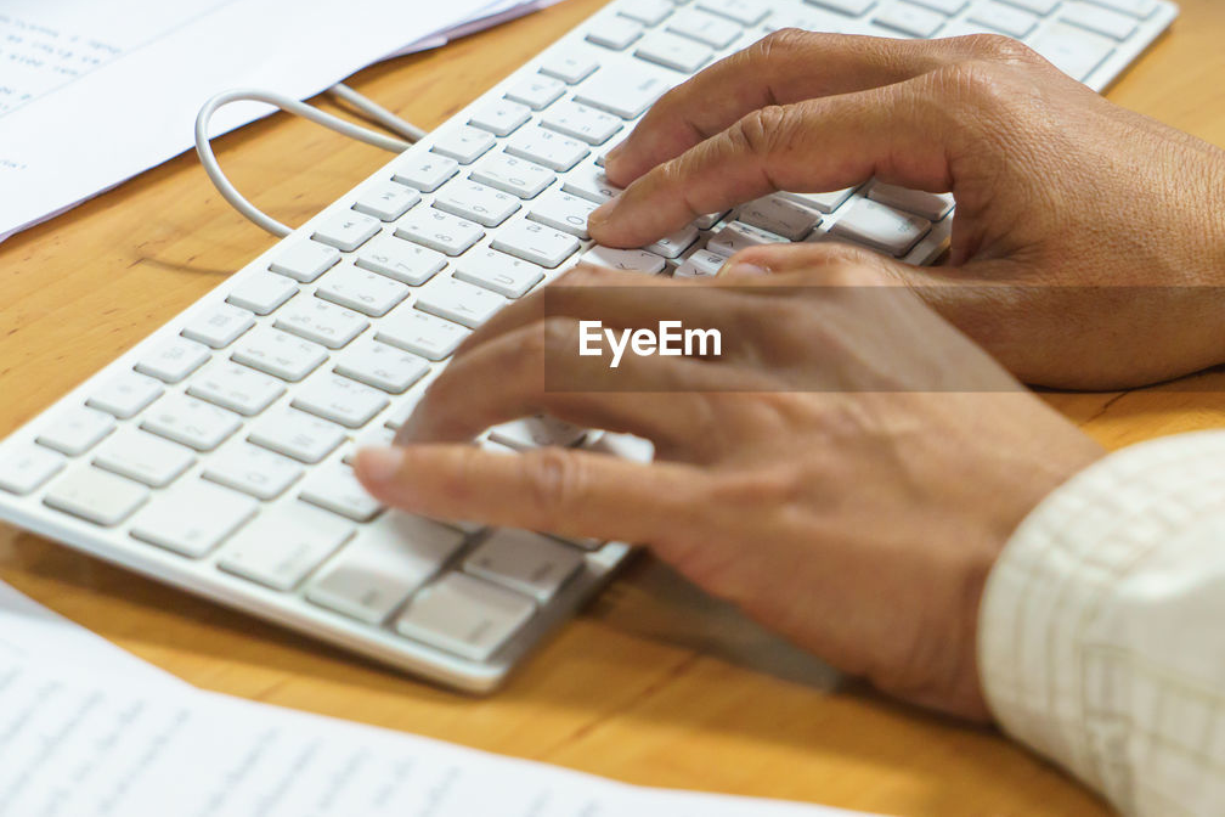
### How far off is the keyboard key at column 384, row 567 from whoever took this picture? I need it in cm. A rough figure will do.
47

